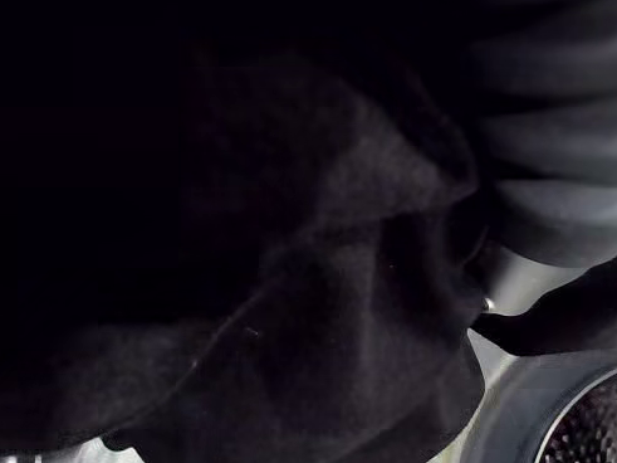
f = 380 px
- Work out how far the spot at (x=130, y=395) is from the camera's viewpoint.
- Estimated at 0.062 m.
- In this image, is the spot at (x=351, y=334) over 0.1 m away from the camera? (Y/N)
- N
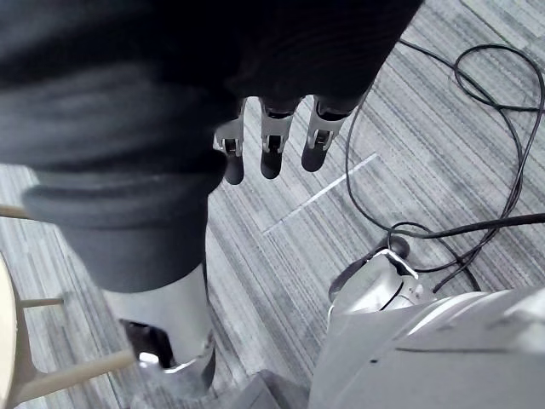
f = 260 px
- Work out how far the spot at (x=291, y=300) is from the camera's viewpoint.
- Estimated at 0.591 m.
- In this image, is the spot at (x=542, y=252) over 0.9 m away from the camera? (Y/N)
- N
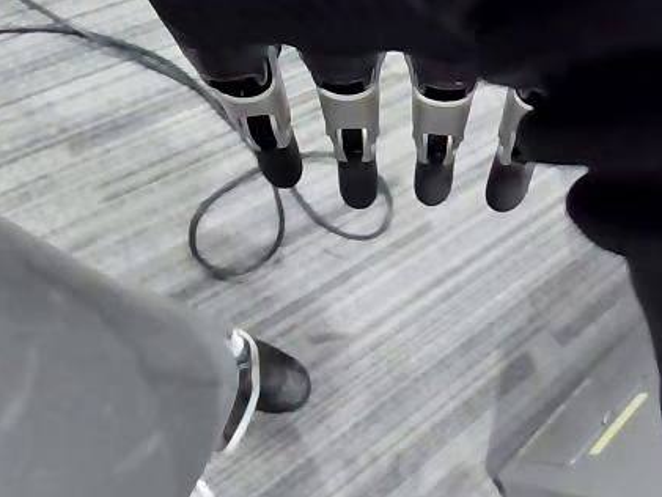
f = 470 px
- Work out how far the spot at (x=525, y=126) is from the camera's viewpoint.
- Estimated at 0.062 m.
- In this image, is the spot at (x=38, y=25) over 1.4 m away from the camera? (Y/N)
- N
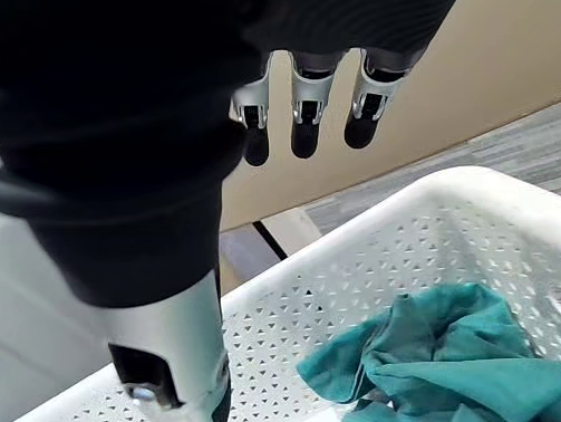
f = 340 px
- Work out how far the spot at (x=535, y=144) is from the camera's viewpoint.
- Estimated at 0.928 m.
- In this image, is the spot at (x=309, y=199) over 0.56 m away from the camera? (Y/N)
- N
